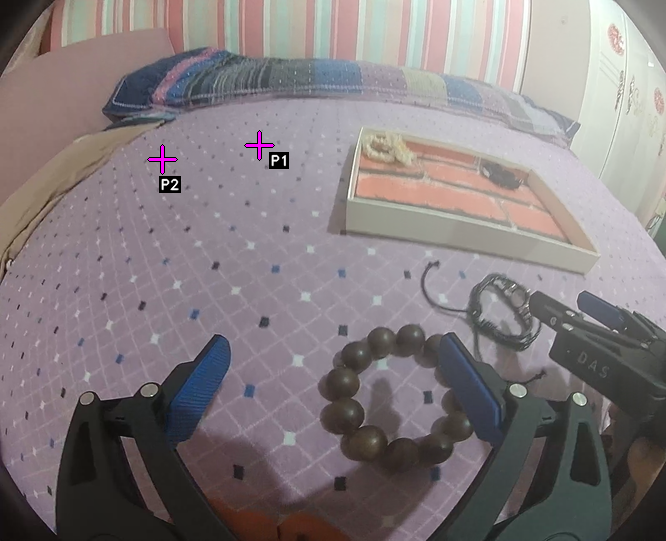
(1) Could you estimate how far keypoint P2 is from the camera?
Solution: Roughly 15.2 in
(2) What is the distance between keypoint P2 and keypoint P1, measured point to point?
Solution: Roughly 8.0 in
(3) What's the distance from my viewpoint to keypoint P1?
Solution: Roughly 16.1 in
